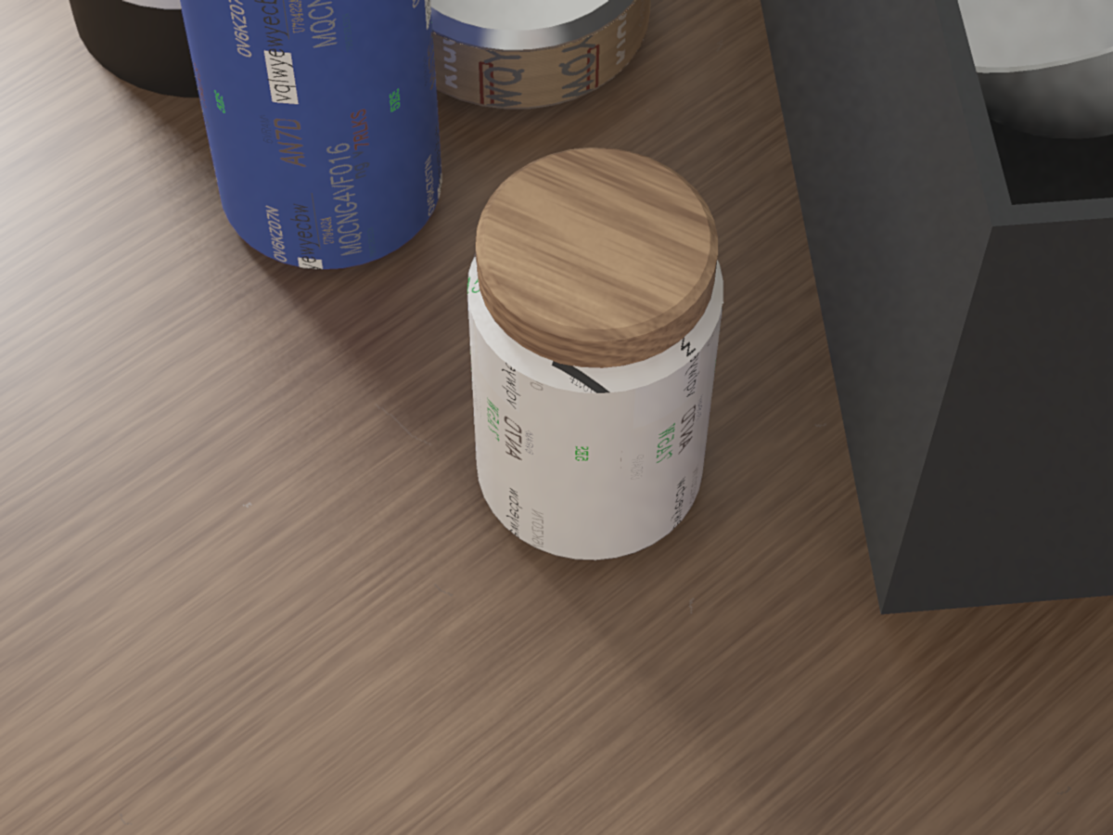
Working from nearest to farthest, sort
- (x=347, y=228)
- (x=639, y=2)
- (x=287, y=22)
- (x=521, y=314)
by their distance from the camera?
(x=521, y=314), (x=287, y=22), (x=347, y=228), (x=639, y=2)

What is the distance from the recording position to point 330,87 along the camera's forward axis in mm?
562

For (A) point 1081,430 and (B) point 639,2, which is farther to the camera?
(B) point 639,2

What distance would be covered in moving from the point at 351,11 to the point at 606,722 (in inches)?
7.62

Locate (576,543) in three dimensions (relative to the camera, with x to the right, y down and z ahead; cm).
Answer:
(0.5, 3.3, 56.8)

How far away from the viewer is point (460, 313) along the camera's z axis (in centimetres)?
62.6

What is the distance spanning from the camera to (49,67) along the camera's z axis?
676 mm

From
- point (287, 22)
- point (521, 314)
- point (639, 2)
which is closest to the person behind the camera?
point (521, 314)

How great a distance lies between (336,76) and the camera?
21.99 inches

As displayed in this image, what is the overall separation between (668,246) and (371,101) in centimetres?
11.1

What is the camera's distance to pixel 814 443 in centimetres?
60.3

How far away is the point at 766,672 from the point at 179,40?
0.262 metres

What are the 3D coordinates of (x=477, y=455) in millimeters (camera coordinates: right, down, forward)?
(-21, 10, 580)

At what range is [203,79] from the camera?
1.901 ft

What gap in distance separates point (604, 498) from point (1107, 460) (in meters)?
0.125

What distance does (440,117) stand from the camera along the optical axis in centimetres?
66.6

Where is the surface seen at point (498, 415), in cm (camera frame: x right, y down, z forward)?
(-1.4, -0.1, 53.5)

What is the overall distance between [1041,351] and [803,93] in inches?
7.07

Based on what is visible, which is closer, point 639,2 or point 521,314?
point 521,314

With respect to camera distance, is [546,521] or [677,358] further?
[546,521]

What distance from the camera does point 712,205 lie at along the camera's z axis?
64.8cm

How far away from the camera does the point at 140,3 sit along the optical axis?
636 mm

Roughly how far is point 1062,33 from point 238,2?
249 mm
